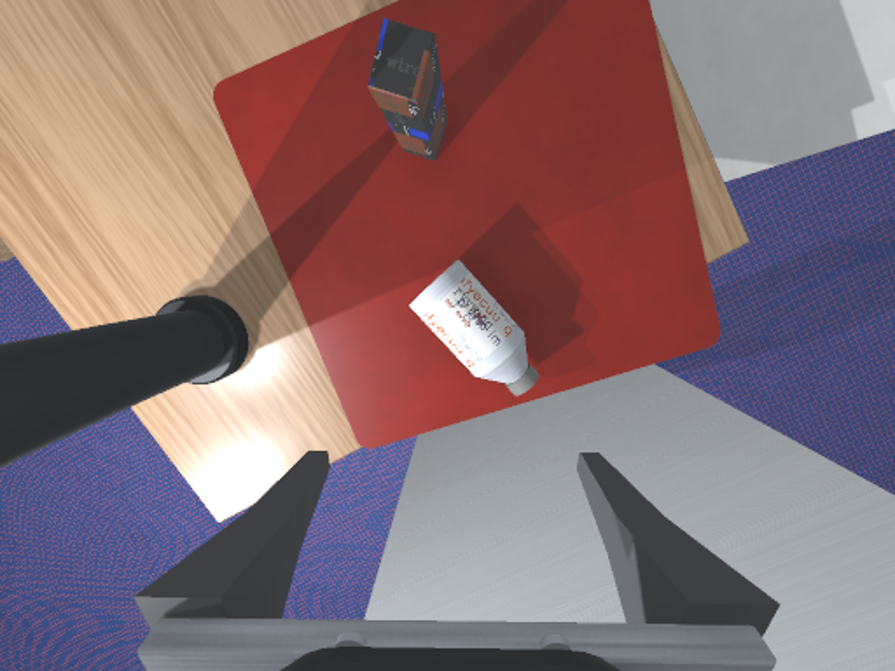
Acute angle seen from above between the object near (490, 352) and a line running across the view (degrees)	47
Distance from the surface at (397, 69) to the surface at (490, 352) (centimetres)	20
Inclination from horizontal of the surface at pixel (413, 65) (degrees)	0
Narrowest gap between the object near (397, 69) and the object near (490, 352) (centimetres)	9
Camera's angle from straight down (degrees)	12
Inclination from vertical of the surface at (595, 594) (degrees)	0
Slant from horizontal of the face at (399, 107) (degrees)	90
